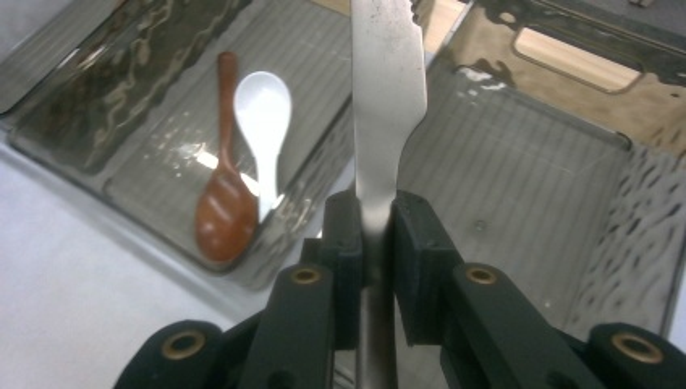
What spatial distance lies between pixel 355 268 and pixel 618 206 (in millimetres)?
254

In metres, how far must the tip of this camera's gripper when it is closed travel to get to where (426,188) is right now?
0.16

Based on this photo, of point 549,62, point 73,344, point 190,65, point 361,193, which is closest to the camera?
point 361,193

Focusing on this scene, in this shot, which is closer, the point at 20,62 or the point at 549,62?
the point at 549,62

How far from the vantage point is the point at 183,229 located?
24.9 cm

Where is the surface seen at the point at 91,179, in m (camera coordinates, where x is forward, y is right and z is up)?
(0.265, -0.191, 0.012)

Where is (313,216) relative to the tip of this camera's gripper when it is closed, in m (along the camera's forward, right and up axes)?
(0.140, -0.030, -0.009)

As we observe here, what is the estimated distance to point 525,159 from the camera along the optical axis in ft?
0.88

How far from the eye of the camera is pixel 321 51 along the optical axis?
309 mm

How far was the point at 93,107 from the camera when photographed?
0.24 metres

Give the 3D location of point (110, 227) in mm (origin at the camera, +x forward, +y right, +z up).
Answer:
(251, -167, -24)

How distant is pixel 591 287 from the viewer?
8.65 inches

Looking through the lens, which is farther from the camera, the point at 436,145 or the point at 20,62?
the point at 20,62

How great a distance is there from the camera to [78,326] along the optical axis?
226 mm

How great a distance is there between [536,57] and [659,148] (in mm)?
101

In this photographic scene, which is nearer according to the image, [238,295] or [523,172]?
[238,295]

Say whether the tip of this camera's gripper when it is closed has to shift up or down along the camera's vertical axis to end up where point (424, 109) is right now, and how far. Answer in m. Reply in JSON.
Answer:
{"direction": "up", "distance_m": 0.027}

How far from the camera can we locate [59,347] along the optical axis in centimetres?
22.1

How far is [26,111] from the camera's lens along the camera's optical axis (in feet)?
0.65

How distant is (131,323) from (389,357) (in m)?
0.21

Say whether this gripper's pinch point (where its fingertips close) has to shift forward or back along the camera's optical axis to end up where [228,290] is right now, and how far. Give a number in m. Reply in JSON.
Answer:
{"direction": "forward", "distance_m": 0.122}

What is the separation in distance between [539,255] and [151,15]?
319 millimetres

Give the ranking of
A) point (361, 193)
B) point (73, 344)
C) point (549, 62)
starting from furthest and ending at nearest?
point (549, 62), point (73, 344), point (361, 193)

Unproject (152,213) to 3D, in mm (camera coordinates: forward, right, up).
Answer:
(254, -137, -13)

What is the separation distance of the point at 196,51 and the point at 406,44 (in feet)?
0.89

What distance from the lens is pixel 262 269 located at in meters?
0.24

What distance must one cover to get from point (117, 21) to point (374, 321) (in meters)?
0.26
